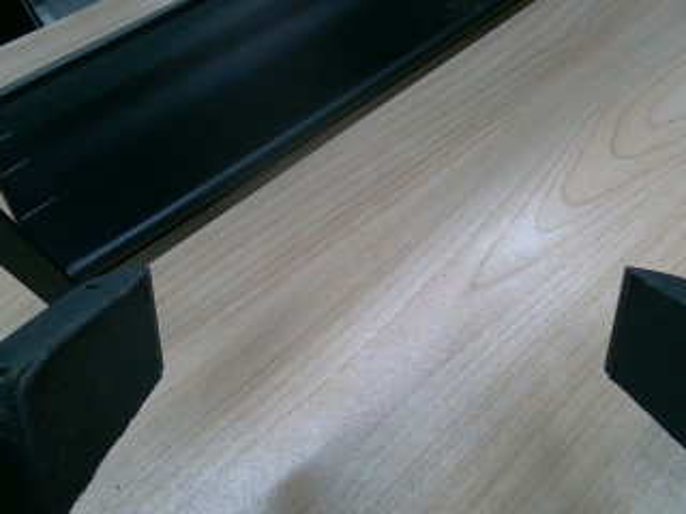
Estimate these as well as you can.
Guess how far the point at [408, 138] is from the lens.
roughly 20.5 cm
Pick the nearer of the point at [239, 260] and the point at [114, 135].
the point at [239, 260]
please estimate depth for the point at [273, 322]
roughly 15.1 cm
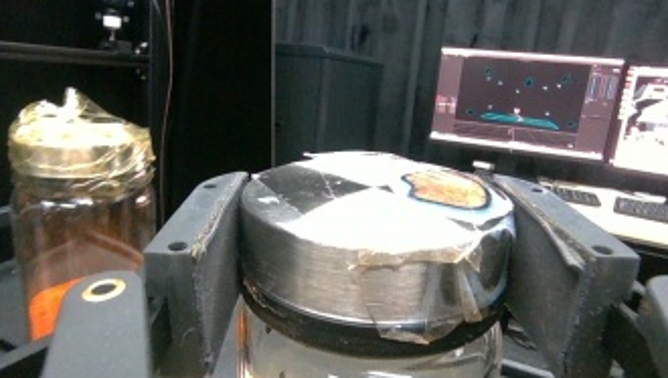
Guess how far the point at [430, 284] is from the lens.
roughly 7.0 cm
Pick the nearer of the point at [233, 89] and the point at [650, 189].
the point at [233, 89]
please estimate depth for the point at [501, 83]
roughly 181.8 cm
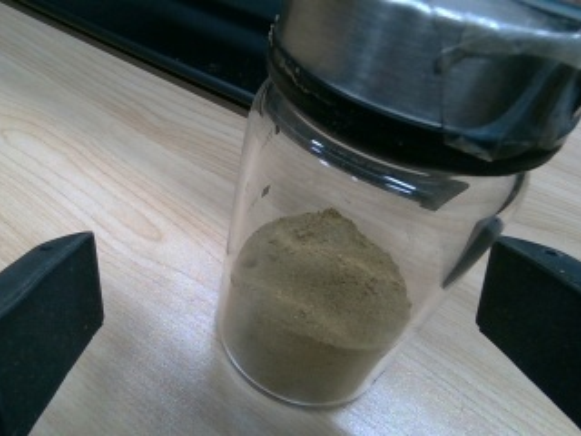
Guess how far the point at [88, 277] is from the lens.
roughly 8.0 cm
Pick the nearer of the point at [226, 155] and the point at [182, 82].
the point at [226, 155]
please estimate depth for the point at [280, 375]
roughly 11.1 cm
